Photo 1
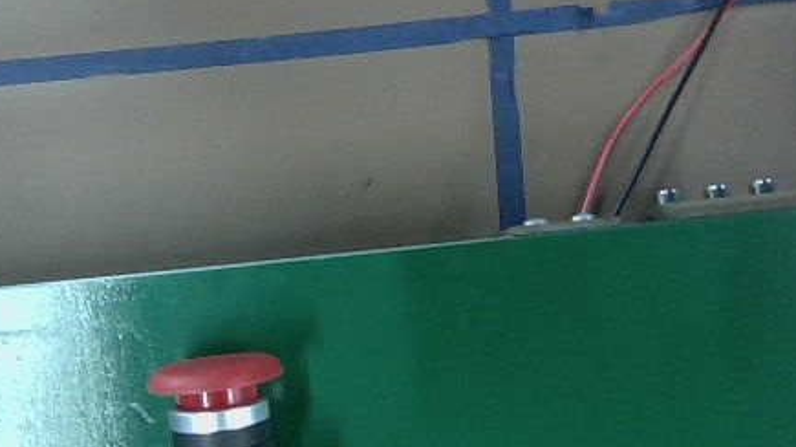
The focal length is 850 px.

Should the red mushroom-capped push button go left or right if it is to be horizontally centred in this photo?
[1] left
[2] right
[2]
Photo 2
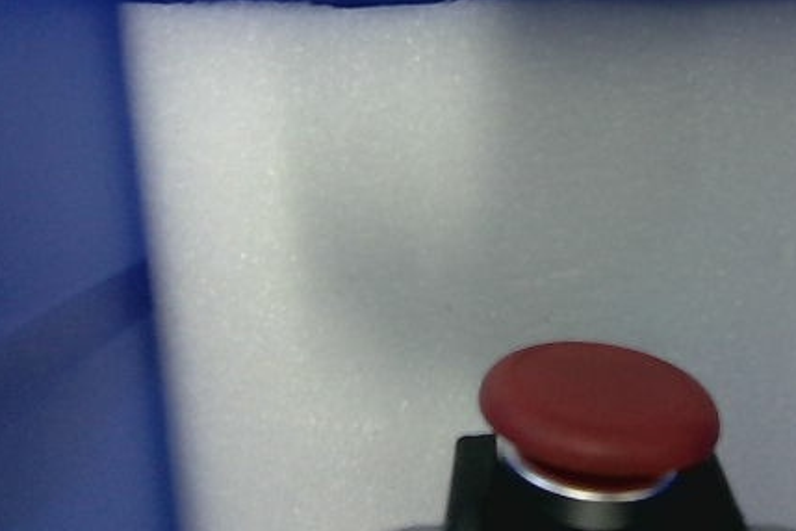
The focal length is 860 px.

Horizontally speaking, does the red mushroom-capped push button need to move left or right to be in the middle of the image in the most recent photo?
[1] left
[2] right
[1]
